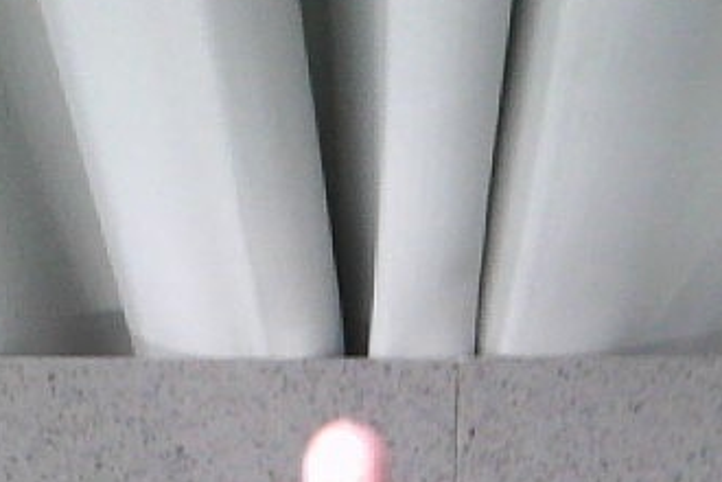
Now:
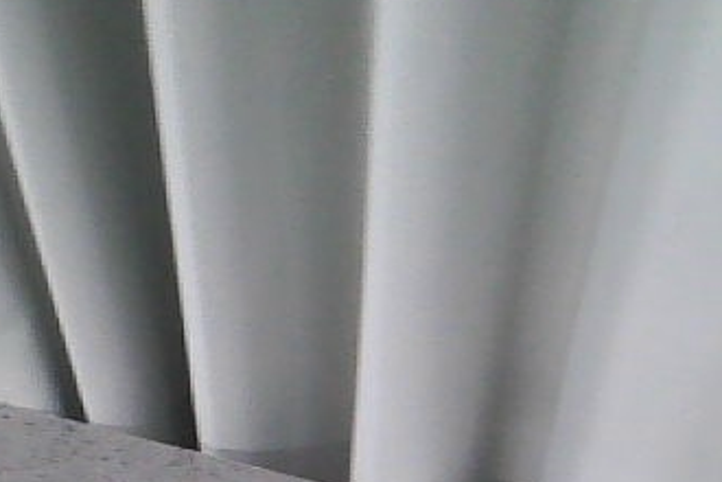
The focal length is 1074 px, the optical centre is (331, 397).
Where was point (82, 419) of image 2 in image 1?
out of view
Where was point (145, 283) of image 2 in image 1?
out of view
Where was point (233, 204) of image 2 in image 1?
out of view
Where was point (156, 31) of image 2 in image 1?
out of view
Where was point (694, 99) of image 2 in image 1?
out of view
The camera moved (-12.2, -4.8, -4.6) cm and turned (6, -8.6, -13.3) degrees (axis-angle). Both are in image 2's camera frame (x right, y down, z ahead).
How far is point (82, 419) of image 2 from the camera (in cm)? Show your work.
In image 1: out of view, so can't triangulate
Estimated depth ≈ 57.1 cm
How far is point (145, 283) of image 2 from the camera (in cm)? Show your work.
In image 1: out of view, so can't triangulate
Estimated depth ≈ 51.5 cm
